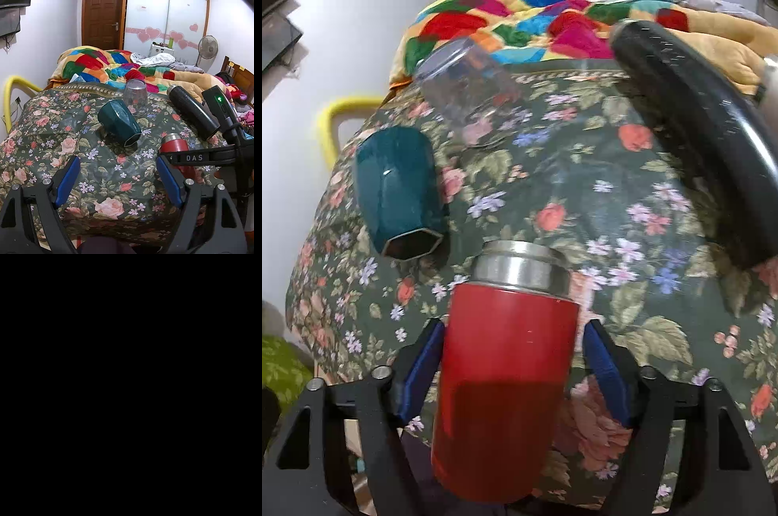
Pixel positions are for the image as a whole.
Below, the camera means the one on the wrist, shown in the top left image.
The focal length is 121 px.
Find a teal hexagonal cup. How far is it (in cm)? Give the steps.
Location: (119, 122)
Edges: (105, 103), (133, 144)
Span in pixels = √((133 - 105)² + (144 - 103)²) = 50 px
Real span ≈ 10.3 cm
Distance = focal length · real span / span in pixels = 121 · 10.3 / 50 = 24.9 cm
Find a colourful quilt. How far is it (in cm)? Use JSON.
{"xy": [98, 62], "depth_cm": 67.7}
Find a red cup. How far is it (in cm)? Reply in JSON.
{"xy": [174, 143], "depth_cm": 19.9}
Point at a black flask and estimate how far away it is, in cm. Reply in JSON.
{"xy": [192, 112], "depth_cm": 28.7}
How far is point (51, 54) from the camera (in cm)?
136.8
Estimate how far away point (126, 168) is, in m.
0.226
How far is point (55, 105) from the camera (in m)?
0.476
